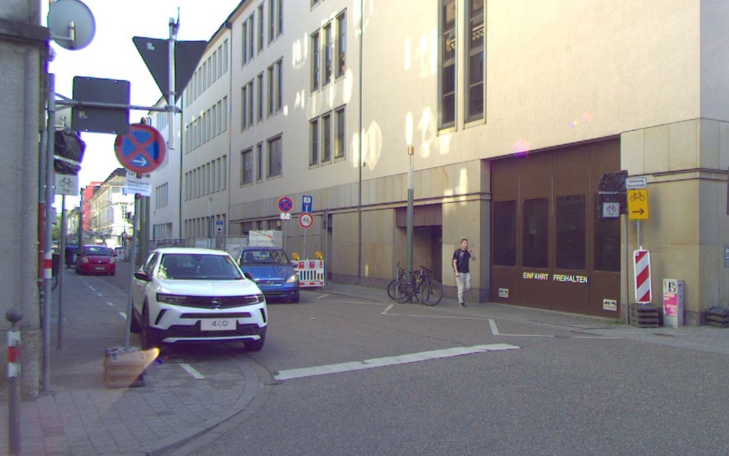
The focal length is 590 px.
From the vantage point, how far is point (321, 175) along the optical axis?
27.2 m

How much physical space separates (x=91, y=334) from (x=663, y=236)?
11176 millimetres

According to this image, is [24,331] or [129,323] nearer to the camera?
[24,331]

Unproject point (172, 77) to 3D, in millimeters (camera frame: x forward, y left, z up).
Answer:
(6803, 2207, 1658)

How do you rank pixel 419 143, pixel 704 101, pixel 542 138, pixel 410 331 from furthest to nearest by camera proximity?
pixel 419 143 → pixel 542 138 → pixel 704 101 → pixel 410 331

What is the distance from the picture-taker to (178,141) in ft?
180

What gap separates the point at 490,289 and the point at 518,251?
157 centimetres

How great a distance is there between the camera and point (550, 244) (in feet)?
51.4

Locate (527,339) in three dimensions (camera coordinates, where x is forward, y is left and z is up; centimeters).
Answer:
(946, -262, -172)

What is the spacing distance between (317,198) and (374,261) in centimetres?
593

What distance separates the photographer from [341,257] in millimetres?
25230

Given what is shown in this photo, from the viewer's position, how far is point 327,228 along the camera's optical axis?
1086 inches

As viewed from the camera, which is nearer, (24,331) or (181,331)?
(24,331)

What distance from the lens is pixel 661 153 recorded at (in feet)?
40.5

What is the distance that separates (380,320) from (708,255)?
6795 mm

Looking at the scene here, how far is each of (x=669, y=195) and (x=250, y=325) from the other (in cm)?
896

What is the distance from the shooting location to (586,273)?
47.4 feet

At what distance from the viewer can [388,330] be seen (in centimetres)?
1042

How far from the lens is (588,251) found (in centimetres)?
1453

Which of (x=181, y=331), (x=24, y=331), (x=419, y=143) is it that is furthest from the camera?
(x=419, y=143)

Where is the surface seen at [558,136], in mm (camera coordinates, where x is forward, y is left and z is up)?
(14811, -4871, 2201)

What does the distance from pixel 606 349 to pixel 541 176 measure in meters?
8.19
